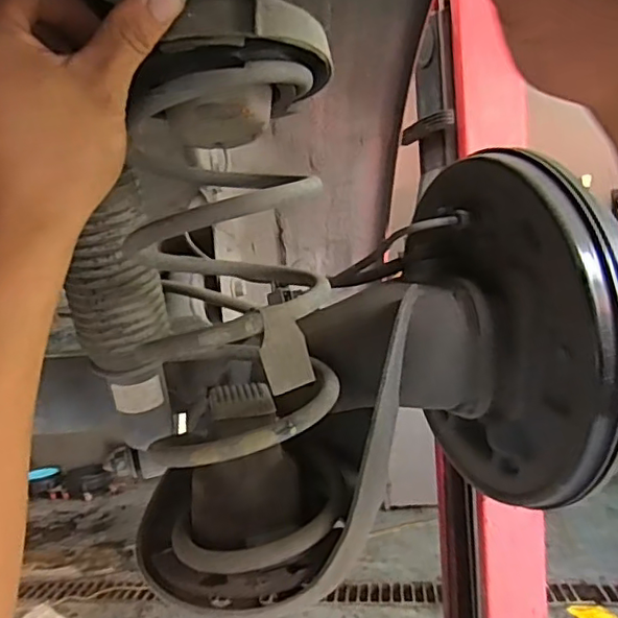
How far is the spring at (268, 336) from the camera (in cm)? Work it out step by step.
Edge pixels: (211, 70), (252, 571)
Physical size ≈ 30.4 cm
Apparent size = √((252 - 211)² + (571 - 70)²) = 503 px
Focal length ≈ 610 px
Distance = focal length · physical size / apparent size = 610 · 30.4 / 503 = 36.9 cm
